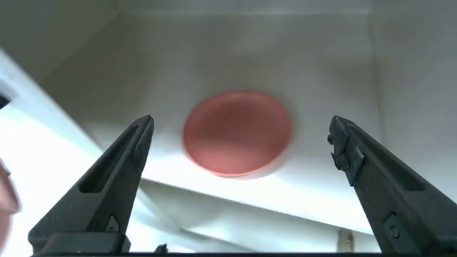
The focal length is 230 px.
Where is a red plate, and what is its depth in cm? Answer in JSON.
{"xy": [238, 132], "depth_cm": 36.0}
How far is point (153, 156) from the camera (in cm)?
36.9
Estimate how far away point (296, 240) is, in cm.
51.4
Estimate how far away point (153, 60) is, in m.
0.52
